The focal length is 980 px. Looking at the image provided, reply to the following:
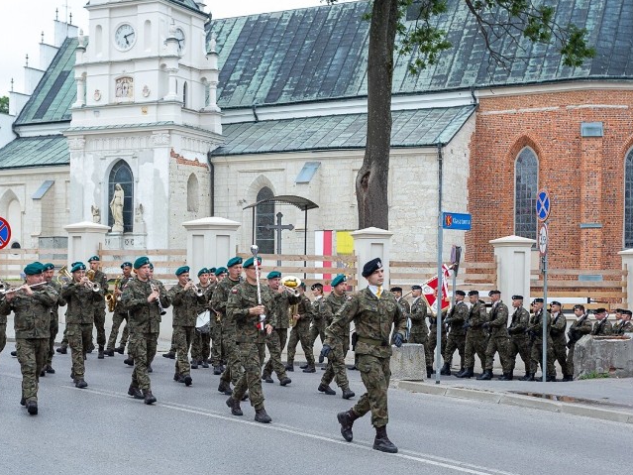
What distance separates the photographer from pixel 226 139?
3977 centimetres

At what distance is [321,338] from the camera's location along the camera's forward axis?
19191 millimetres

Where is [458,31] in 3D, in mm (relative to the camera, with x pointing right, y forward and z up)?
(5561, 38469, 8089)

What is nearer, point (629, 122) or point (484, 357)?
point (484, 357)

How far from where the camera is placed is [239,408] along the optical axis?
1165 cm

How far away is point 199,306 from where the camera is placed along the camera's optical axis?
52.0 feet

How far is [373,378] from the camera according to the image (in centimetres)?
968

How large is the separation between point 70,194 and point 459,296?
79.1ft

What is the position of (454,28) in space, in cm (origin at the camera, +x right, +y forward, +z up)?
(542, 3856, 823)

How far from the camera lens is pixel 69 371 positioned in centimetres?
1598

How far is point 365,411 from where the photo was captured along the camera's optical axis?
990cm

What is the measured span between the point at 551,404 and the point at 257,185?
26.1 meters

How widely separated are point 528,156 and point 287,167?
29.4 feet

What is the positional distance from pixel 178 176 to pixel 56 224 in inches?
322

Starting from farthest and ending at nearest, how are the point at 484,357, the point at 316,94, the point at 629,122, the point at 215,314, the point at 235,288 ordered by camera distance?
1. the point at 316,94
2. the point at 629,122
3. the point at 484,357
4. the point at 215,314
5. the point at 235,288

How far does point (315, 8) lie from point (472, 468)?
37105 mm

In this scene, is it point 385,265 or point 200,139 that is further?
point 200,139

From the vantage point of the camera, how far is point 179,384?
1459 centimetres

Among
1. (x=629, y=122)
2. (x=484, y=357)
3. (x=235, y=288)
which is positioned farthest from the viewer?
(x=629, y=122)

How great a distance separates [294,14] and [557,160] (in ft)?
51.0

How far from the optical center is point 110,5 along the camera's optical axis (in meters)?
38.2

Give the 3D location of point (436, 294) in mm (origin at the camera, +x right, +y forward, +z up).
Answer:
(2068, 16872, -974)

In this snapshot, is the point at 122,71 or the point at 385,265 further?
the point at 122,71
